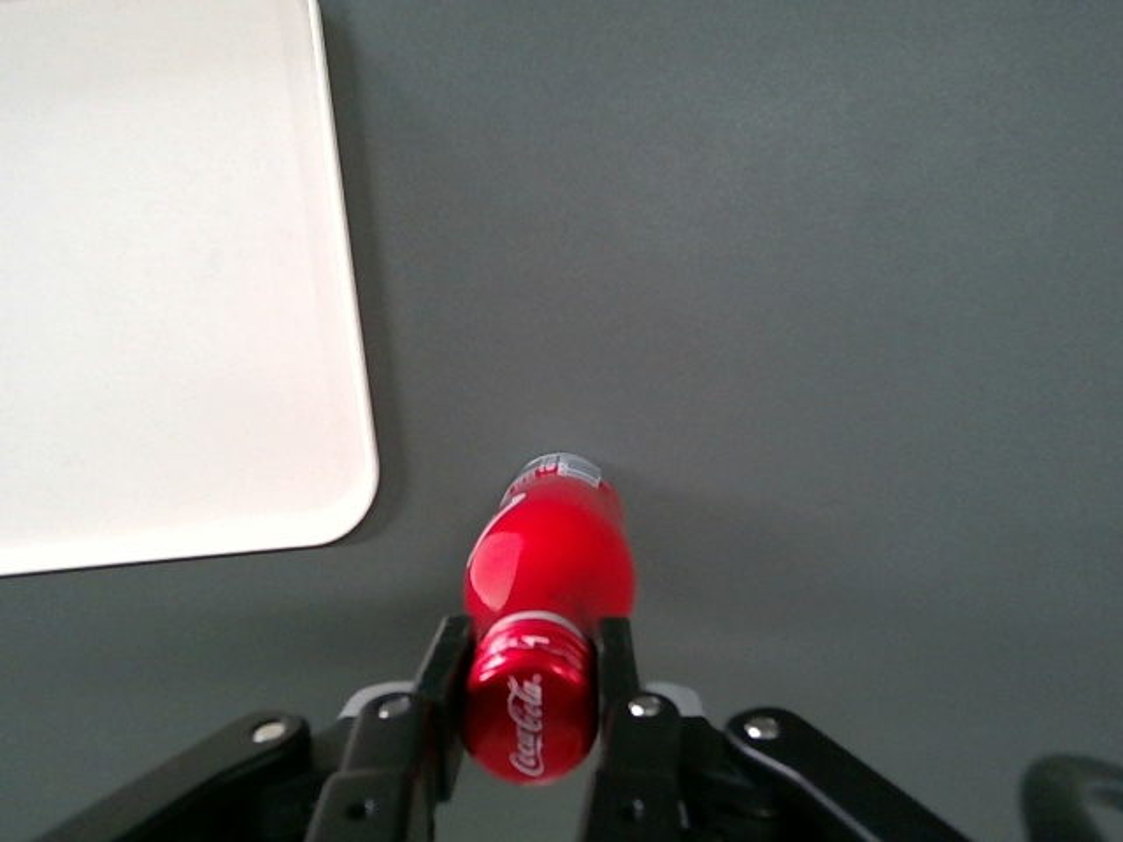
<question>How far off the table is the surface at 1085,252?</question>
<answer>0.0 centimeters.</answer>
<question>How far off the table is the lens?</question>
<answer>30.7 centimeters.</answer>
